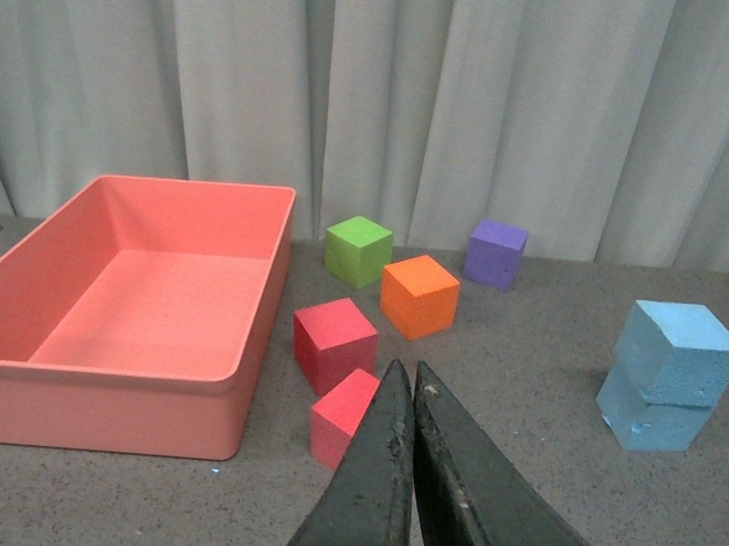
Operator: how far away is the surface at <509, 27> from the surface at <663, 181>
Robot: 0.290m
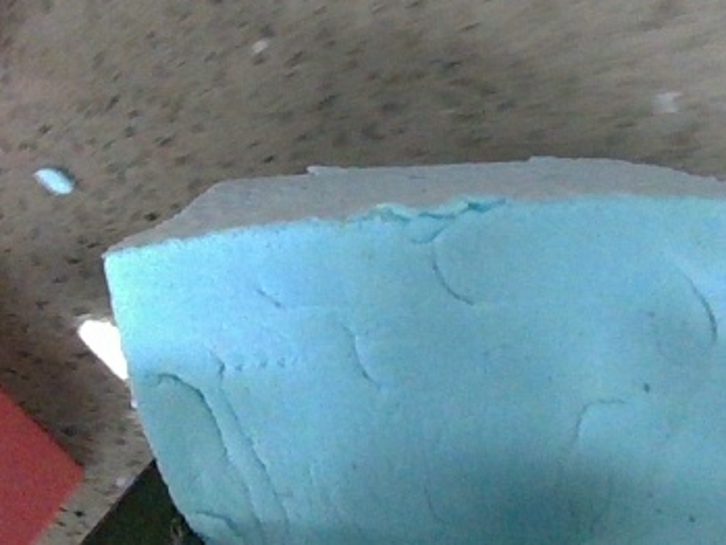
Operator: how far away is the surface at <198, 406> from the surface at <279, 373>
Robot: 0.007m
